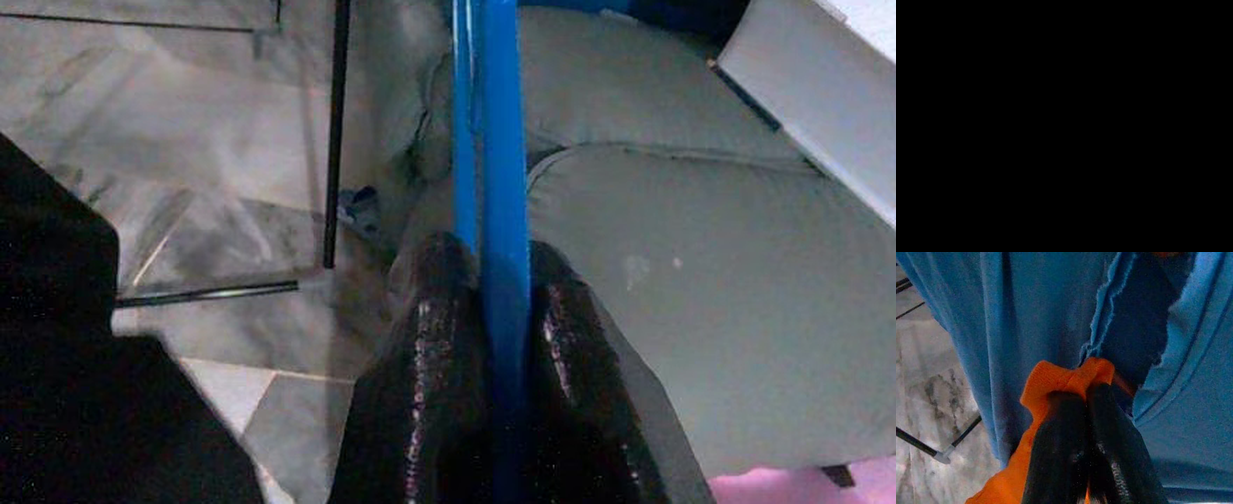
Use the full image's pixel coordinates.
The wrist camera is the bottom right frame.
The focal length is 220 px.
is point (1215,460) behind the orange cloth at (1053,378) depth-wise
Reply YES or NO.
YES
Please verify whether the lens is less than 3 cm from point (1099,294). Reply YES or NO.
NO
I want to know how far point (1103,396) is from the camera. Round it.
8 cm
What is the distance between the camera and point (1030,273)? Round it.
10 cm
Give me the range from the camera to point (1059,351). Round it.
12 cm
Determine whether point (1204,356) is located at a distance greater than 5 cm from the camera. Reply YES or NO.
YES
